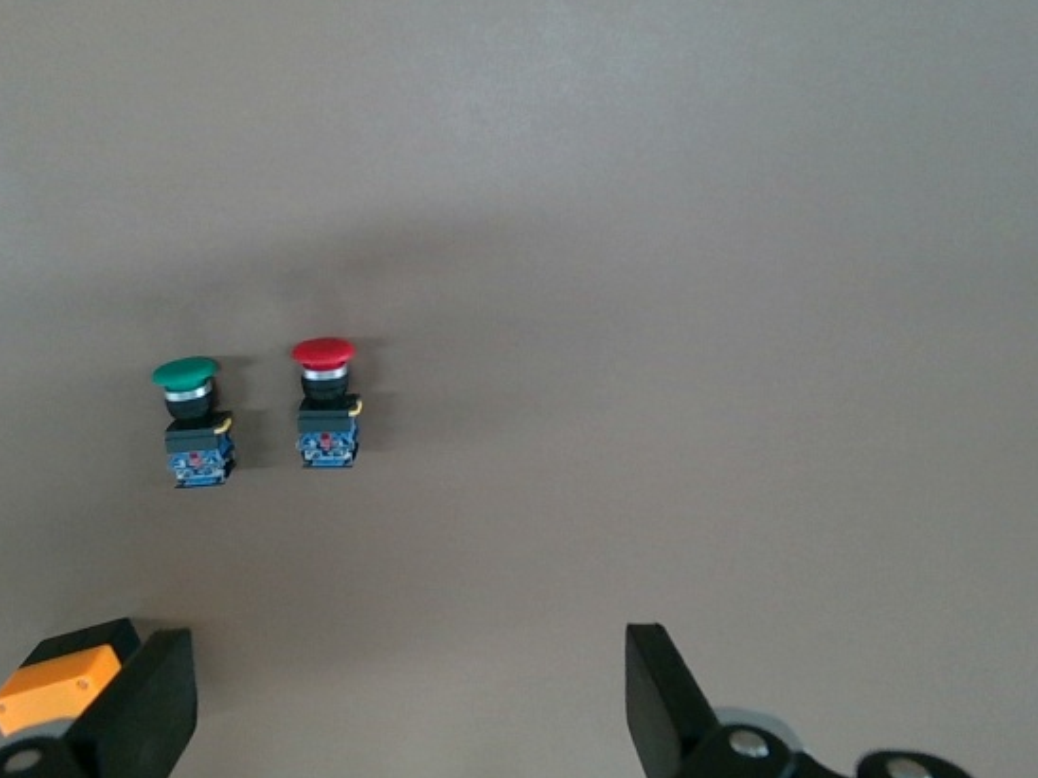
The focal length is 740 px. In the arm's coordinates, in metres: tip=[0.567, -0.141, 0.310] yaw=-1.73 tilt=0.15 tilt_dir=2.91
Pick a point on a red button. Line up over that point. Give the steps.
Red button: at (322, 354)
Where the gripper would land: (441, 335)
Offset right in the image ≈ -0.072 m
Offset up in the image ≈ -0.005 m
Image right, in the arm's axes = (cos(yaw), sin(yaw)) = (cos(-1.73), sin(-1.73)) = (-0.159, -0.987)
Image up, in the arm's axes = (-sin(yaw), cos(yaw)) = (0.987, -0.159)
Move = offset right × image right + offset up × image up = -0.072 × (-0.159, -0.987) + (-0.005) × (0.987, -0.159) = (0.007, 0.072) m
Goal = tip + move = (0.567, -0.141) + (0.007, 0.072) = (0.574, -0.069) m
Length of the move = √(0.007² + 0.072²) = 0.072 m
Lined up before the move (within 0.02 m)? 0.072 ≥ 0.02, so no
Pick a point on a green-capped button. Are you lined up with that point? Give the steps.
Green-capped button: at (186, 373)
Where the gripper would land: (441, 335)
Offset right in the image ≈ -0.157 m
Offset up in the image ≈ -0.016 m
Image right, in the arm's axes = (cos(yaw), sin(yaw)) = (cos(-1.73), sin(-1.73)) = (-0.159, -0.987)
Image up, in the arm's axes = (-sin(yaw), cos(yaw)) = (0.987, -0.159)
Move = offset right × image right + offset up × image up = -0.157 × (-0.159, -0.987) + (-0.016) × (0.987, -0.159) = (0.009, 0.158) m
Goal = tip + move = (0.567, -0.141) + (0.009, 0.158) = (0.576, 0.017) m
Length of the move = √(0.009² + 0.158²) = 0.158 m
Lined up (within 0.02 m)? 0.158 ≥ 0.02, so no
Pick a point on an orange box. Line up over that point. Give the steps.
Orange box: at (52, 689)
Where the gripper would land: (441, 335)
Offset right in the image ≈ -0.257 m
Offset up in the image ≈ -0.218 m
Image right, in the arm's axes = (cos(yaw), sin(yaw)) = (cos(-1.73), sin(-1.73)) = (-0.159, -0.987)
Image up, in the arm's axes = (-sin(yaw), cos(yaw)) = (0.987, -0.159)
Move = offset right × image right + offset up × image up = -0.257 × (-0.159, -0.987) + (-0.218) × (0.987, -0.159) = (-0.174, 0.288) m
Goal = tip + move = (0.567, -0.141) + (-0.174, 0.288) = (0.393, 0.147) m
Length of the move = √((-0.174)² + 0.288²) = 0.336 m
Lined up before the move (within 0.02 m)? 0.336 ≥ 0.02, so no
